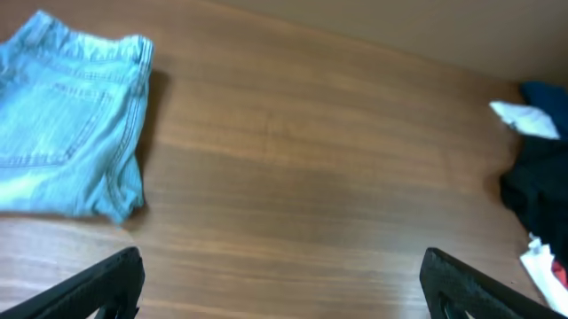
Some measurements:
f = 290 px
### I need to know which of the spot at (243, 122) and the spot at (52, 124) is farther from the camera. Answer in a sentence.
Comparing the spot at (243, 122) with the spot at (52, 124), the object at greater depth is the spot at (243, 122).

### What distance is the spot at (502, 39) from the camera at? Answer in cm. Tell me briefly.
The depth of the spot at (502, 39) is 68.9 cm.

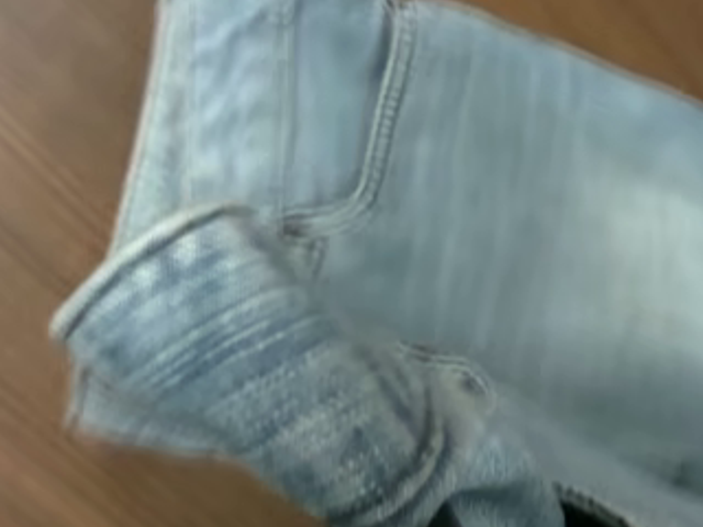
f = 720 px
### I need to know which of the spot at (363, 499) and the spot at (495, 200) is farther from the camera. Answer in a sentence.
Comparing the spot at (363, 499) with the spot at (495, 200), the object at greater depth is the spot at (495, 200).

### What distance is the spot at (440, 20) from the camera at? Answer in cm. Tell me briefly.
The depth of the spot at (440, 20) is 32.7 cm.

